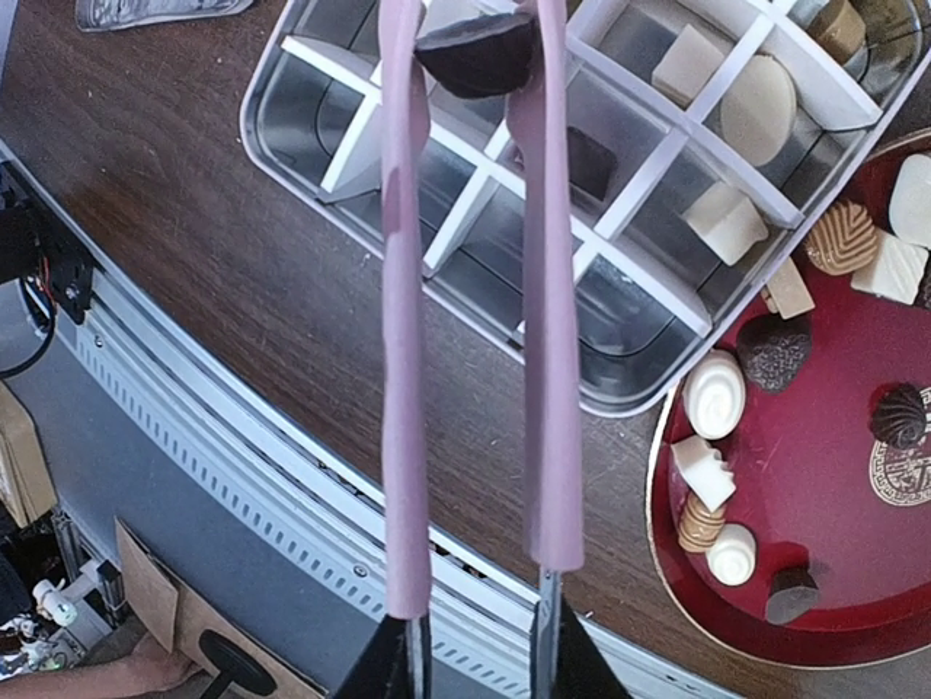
the white cube at pixel [725, 219] distance along gripper axis - 8.0 cm
lateral correction for the white cube at pixel [725, 219] - right by 7.7 cm
the chocolate at pixel [774, 345] offset from gripper (L/R) - right by 11.4 cm
